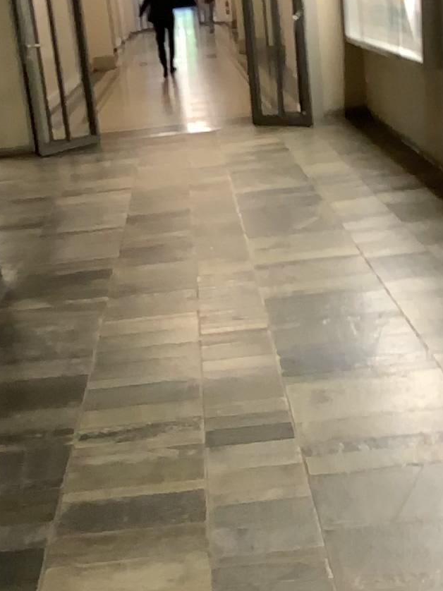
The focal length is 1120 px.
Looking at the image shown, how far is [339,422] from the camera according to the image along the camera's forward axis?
3.74 metres

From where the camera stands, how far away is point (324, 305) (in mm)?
4995

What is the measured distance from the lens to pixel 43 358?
4.72m

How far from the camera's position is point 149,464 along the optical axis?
3.58m

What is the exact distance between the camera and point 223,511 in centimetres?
321
